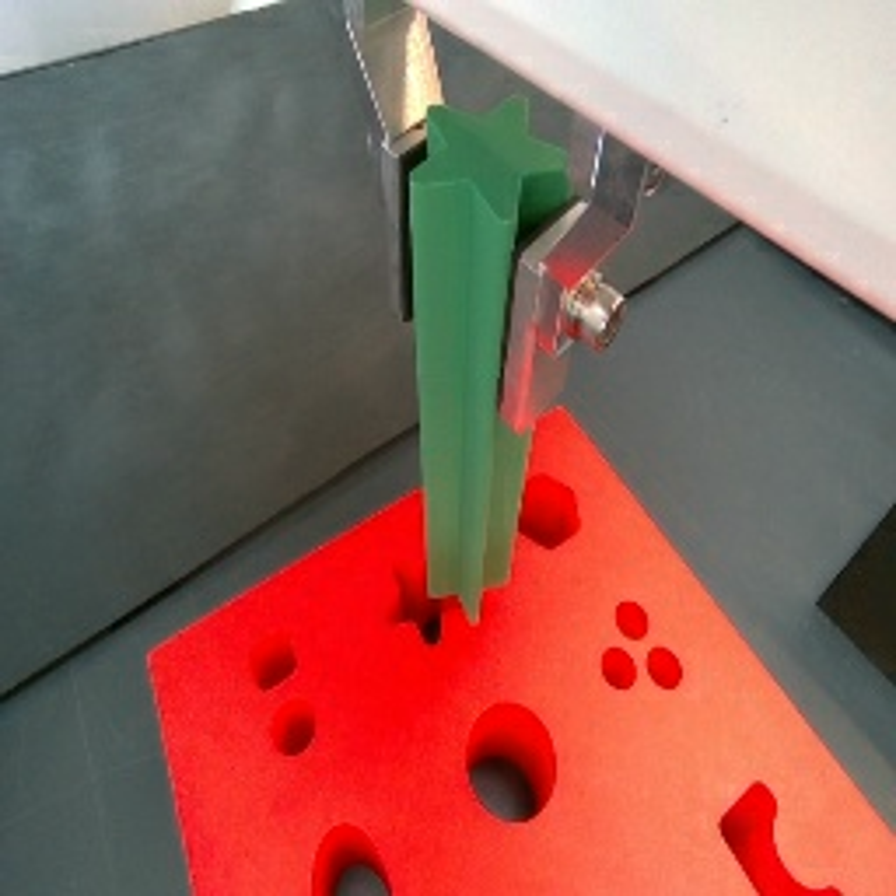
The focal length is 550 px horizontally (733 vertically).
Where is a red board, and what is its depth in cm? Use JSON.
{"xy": [313, 726], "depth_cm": 23.2}
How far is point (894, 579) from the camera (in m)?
0.268
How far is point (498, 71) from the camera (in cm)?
38.0
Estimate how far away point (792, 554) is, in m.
0.326
